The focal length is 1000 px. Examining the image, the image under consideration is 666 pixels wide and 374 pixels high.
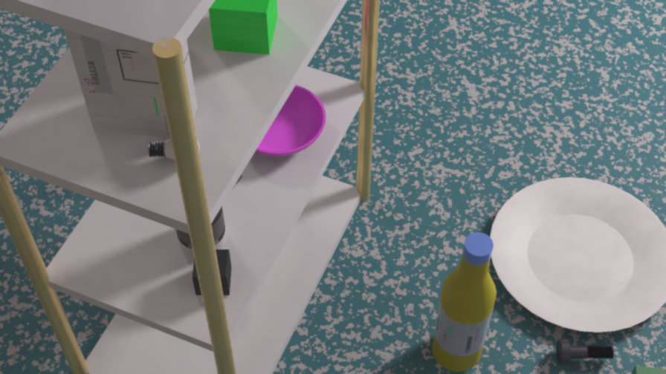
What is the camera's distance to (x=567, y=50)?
1.532 metres

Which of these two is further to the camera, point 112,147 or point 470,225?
point 470,225

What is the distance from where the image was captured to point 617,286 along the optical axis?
127.2 cm

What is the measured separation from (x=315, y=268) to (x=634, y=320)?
399mm

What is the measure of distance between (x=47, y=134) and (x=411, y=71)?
74.3 cm

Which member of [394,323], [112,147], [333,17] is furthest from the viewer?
[394,323]

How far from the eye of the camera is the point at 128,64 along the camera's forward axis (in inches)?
31.54

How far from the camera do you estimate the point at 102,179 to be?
84.2 cm

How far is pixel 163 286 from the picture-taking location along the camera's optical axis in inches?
40.11

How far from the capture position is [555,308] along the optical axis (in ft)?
4.079

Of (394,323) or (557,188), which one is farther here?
(557,188)

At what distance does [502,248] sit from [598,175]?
0.657 ft

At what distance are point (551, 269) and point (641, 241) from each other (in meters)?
0.129

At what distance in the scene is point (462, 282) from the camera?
1076mm

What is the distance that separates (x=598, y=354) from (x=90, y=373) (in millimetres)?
606

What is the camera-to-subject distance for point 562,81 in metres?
1.492

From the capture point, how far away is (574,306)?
1250 millimetres

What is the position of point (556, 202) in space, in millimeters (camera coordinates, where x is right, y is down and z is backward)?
(300, 21, -1344)

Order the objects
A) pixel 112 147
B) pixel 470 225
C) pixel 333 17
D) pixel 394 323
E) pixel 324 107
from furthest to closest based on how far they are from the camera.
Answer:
1. pixel 470 225
2. pixel 394 323
3. pixel 324 107
4. pixel 333 17
5. pixel 112 147

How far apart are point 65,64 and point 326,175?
52.8 centimetres

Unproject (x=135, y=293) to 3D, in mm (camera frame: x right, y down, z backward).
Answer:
(-200, 108, -1014)

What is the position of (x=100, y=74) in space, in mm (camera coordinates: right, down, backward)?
(-190, -92, -816)

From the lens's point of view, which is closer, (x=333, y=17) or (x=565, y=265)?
(x=333, y=17)
